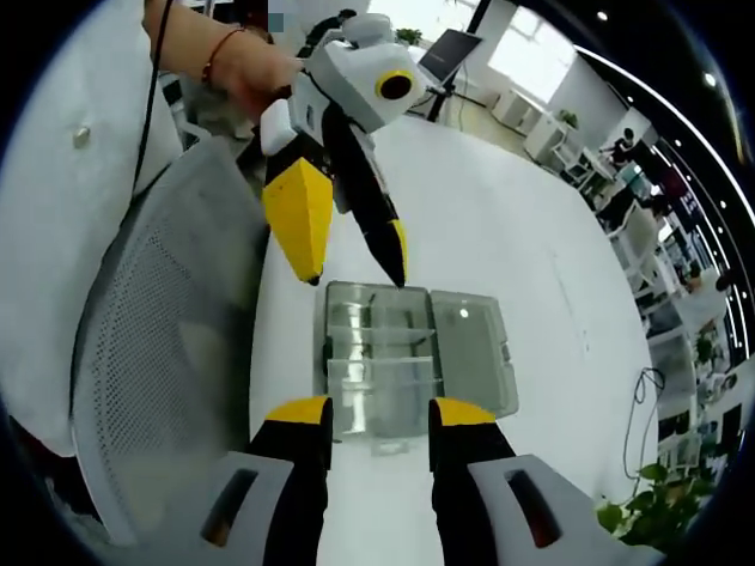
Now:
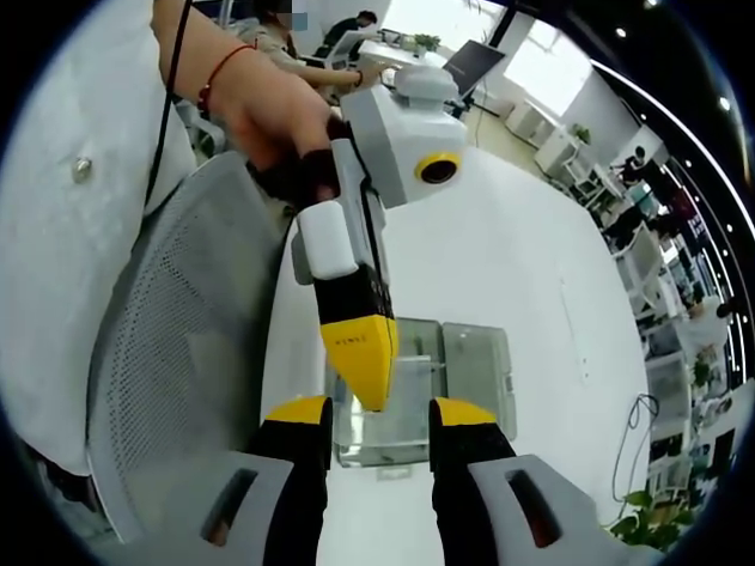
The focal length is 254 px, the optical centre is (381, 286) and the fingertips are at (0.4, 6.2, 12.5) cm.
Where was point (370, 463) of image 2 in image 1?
[364, 437]
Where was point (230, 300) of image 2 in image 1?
[217, 284]
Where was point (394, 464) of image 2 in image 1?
[389, 438]
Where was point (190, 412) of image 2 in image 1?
[178, 393]
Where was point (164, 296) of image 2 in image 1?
[152, 270]
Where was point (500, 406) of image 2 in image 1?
[499, 377]
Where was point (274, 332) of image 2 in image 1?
[261, 316]
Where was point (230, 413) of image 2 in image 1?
[219, 397]
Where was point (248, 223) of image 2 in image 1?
[233, 207]
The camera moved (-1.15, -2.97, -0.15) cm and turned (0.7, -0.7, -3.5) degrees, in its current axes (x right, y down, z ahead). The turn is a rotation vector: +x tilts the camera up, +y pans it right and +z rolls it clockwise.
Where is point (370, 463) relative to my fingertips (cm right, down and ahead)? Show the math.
Match in image 1: (364, 437)
Lens distortion: too large to triangulate
Estimated depth ≈ 20.1 cm
Right of the camera ≈ -1.1 cm
Down from the camera ≈ 17.1 cm
Offset = (right, down, depth) − fingertips = (-1.1, 17.1, 20.1) − (0.4, 6.2, 12.5) = (-1.5, 10.9, 7.6) cm
Between the fingers? no
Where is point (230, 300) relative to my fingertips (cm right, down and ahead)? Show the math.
Match in image 1: (217, 284)
Lens distortion: too large to triangulate
Estimated depth ≈ 24.4 cm
Right of the camera ≈ -16.7 cm
Down from the camera ≈ 1.6 cm
Offset = (right, down, depth) − fingertips = (-16.7, 1.6, 24.4) − (0.4, 6.2, 12.5) = (-17.1, -4.6, 11.9) cm
Between the fingers? no
